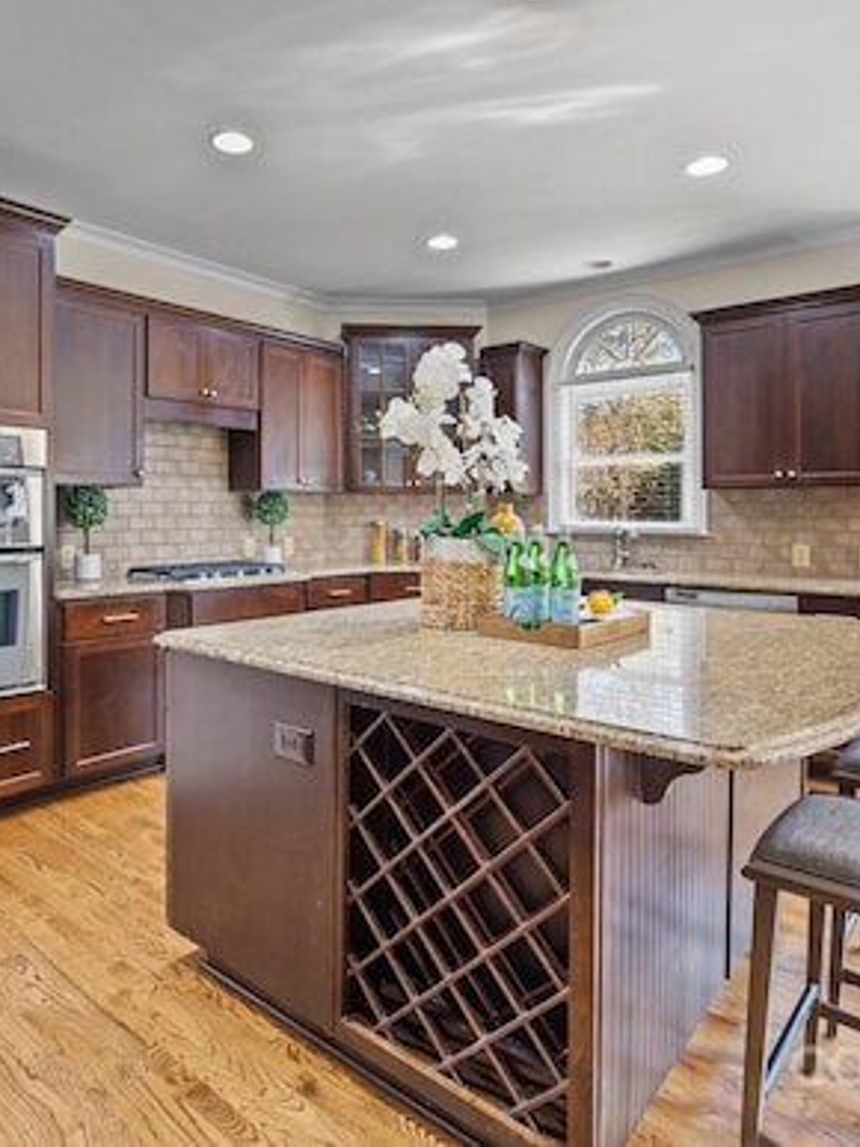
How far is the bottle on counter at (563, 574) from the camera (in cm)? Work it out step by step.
Edge pixels: (566, 537), (566, 625)
Actual span ≈ 23.0 cm
Apparent span = 625 − 537 = 88 px
Focal length ≈ 790 px
Distance from the camera = focal length × actual span ÷ apparent span = 790 × 23.0 ÷ 88 = 206.5 cm
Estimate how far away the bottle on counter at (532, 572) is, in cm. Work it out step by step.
Edge pixels: (532, 529), (531, 628)
Actual span ≈ 26.1 cm
Apparent span = √((532 − 531)² + (628 − 529)²) = 99 px
Distance from the camera = focal length × actual span ÷ apparent span = 790 × 26.1 ÷ 99 = 208.3 cm
